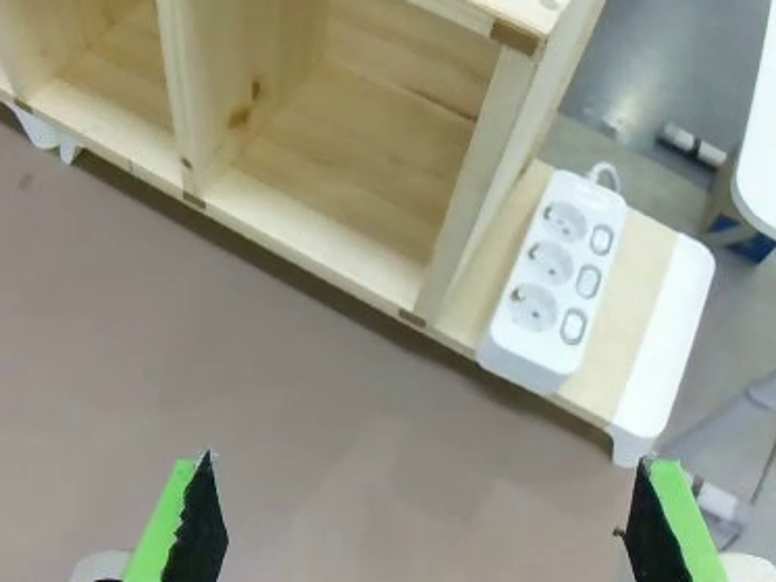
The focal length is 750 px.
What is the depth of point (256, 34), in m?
0.510
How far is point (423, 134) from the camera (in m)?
0.612
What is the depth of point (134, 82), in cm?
60.6
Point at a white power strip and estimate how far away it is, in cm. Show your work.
Location: (558, 269)
Opposite edges: (513, 265), (597, 301)
Span in pixels = sqrt((597 - 513)^2 + (301 - 265)^2) = 91 px
Real span ≈ 6.8 cm
Depth = focal length * real span / span in pixels = 750 * 6.8 / 91 = 56.0 cm
